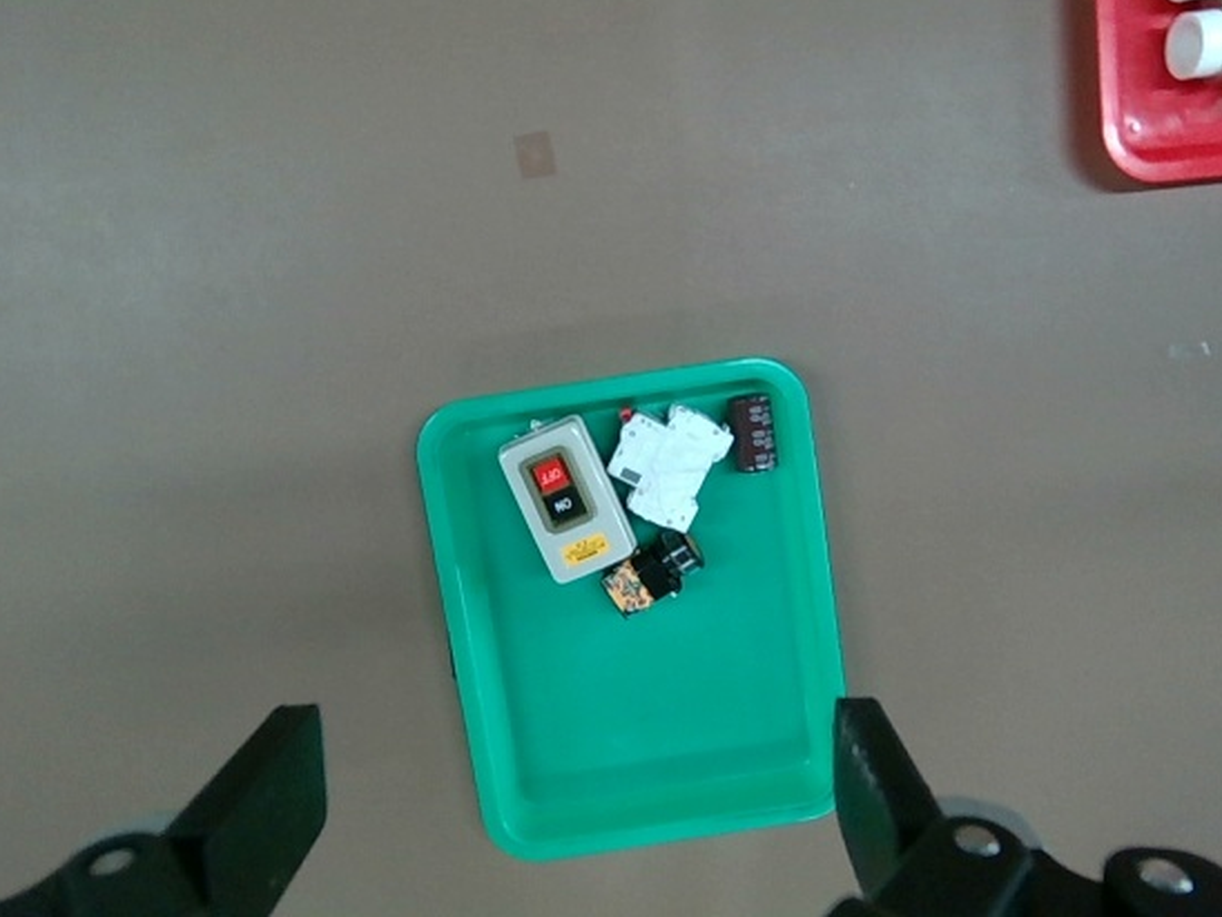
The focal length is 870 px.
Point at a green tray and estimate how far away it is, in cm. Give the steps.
Location: (672, 721)
Edge pixels: (605, 380), (673, 839)
Span in pixels = √((673 − 605)² + (839 − 380)²) = 464 px
Real span ≈ 32.9 cm
Depth = focal length × real span / span in pixels = 870 × 32.9 / 464 = 61.7 cm
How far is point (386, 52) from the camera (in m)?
0.569
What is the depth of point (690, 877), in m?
0.642
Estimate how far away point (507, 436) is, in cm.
59.4
